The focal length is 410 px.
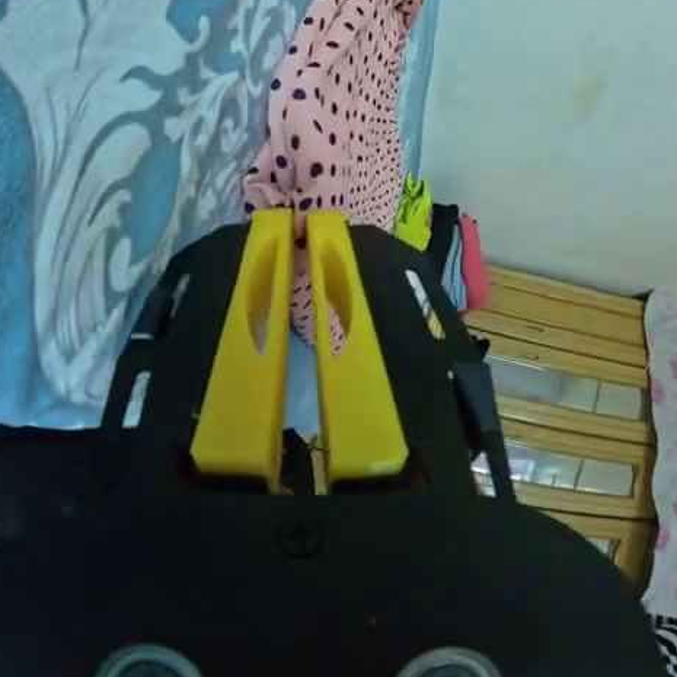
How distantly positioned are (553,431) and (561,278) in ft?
2.48

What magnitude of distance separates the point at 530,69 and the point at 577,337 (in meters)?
1.33

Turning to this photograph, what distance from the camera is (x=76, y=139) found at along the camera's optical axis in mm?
78

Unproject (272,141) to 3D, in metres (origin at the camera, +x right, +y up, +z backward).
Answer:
(-0.034, 0.101, -0.194)

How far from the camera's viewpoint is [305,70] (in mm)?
179

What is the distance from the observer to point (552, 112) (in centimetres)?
99.0

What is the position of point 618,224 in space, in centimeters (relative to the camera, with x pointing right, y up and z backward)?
(113.1, 38.0, -139.0)

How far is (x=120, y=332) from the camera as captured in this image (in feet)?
0.42

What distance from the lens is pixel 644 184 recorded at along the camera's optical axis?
3.714 ft

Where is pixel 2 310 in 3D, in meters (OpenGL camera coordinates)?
(-0.079, 0.002, -0.077)

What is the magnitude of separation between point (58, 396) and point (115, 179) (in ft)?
0.24

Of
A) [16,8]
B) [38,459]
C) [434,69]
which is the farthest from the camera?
[434,69]

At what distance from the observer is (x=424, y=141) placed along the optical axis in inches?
50.70

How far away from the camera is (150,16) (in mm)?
81

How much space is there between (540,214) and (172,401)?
172.6cm

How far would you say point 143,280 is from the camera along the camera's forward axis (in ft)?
0.42

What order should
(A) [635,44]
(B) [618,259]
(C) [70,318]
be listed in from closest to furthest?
(C) [70,318], (A) [635,44], (B) [618,259]

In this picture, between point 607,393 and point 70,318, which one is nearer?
point 70,318

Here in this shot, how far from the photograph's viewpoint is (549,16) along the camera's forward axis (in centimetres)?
69.7

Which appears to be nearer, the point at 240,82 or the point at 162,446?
the point at 162,446

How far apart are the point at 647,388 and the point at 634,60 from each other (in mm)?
1545

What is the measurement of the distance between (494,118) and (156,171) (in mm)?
1273

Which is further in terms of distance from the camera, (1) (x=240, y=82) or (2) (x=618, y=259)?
(2) (x=618, y=259)
